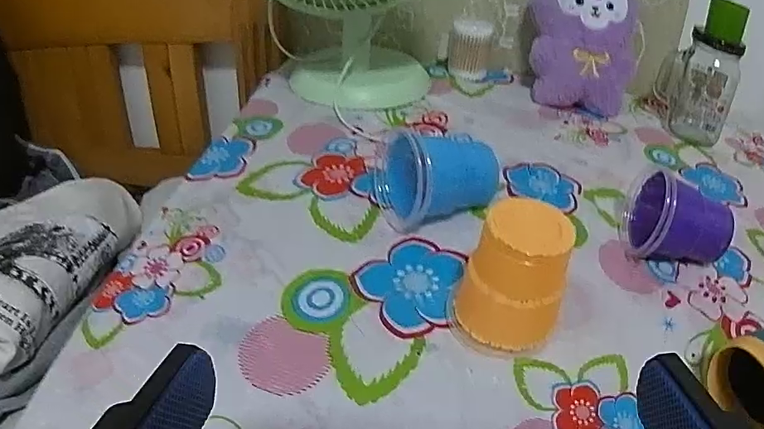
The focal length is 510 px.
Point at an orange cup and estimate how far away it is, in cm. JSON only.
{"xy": [511, 288], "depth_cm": 27.6}
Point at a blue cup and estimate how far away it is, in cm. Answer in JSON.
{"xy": [424, 175], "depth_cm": 36.1}
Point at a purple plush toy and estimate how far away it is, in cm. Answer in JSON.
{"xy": [585, 4], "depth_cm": 56.0}
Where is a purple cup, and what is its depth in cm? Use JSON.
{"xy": [668, 220], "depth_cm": 34.9}
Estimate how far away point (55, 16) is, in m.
0.63
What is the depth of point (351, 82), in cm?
56.9
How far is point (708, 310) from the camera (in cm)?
34.3
